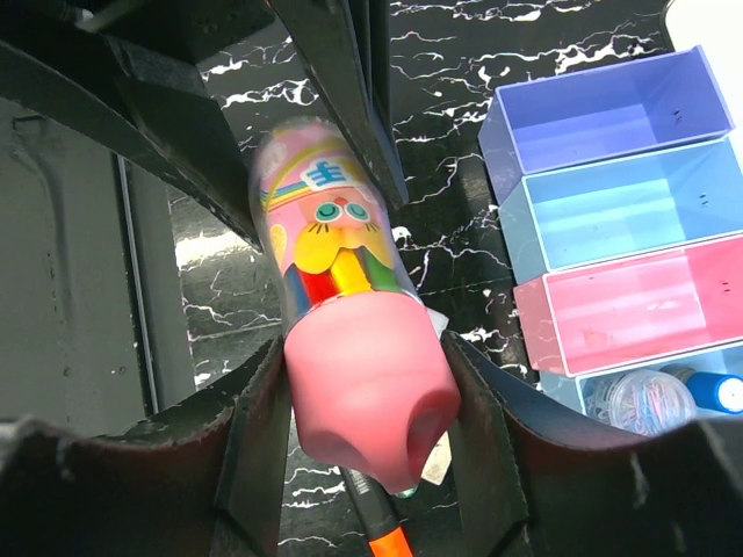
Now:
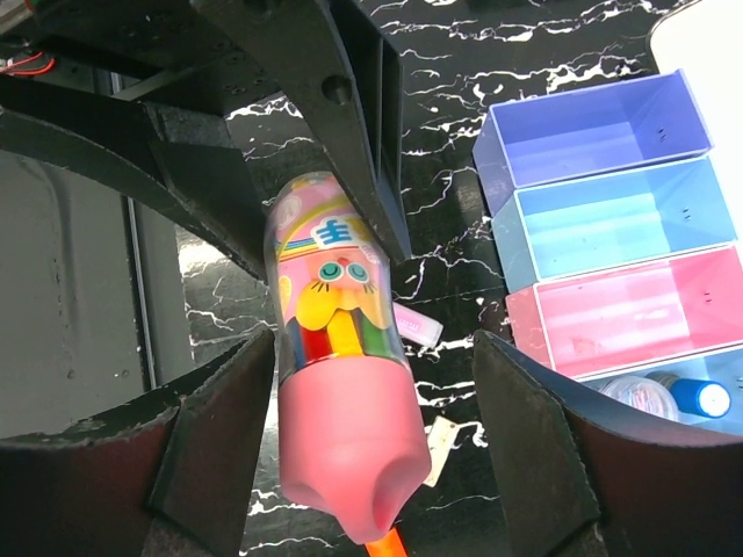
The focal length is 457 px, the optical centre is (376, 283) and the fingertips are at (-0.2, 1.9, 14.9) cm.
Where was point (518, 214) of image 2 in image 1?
[526, 201]
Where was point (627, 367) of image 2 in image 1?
[641, 360]
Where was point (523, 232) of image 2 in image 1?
[531, 221]
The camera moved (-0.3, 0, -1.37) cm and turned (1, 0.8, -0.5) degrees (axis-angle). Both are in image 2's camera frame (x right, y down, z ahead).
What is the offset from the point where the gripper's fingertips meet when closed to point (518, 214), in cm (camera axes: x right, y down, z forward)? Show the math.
Match in image 1: (526, 201)
Lens distortion: small
Without the rotation = (526, 201) rotated by (-1, -0.8, 0.5) degrees = (519, 211)
Disparity in y = 211 − 214 = -3 px, too small to triangulate
Estimated depth ≈ 35.0 cm
Right of the camera = (x − centre x) × depth / focal length = (518 − 376) × 35.0 / 457 = 10.9 cm
Down from the camera = (y − centre y) × depth / focal length = (214 − 283) × 35.0 / 457 = -5.3 cm
Offset = (right, down, depth) − fingertips = (10.9, -5.3, 35.0) − (-0.2, 1.9, 14.9) = (11.1, -7.2, 20.1) cm
Between the fingers? no
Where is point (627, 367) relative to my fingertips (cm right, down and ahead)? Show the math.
Match in image 1: (641, 360)
Lens distortion: small
Without the rotation = (641, 360) rotated by (-1, -0.8, 0.5) degrees = (633, 370)
Disparity in x = 633 − 627 = 6 px, too small to triangulate
Estimated depth ≈ 33.4 cm
Right of the camera ≈ 18.6 cm
Down from the camera ≈ 6.2 cm
Offset = (right, down, depth) − fingertips = (18.6, 6.2, 33.4) − (-0.2, 1.9, 14.9) = (18.8, 4.3, 18.5) cm
Between the fingers? no
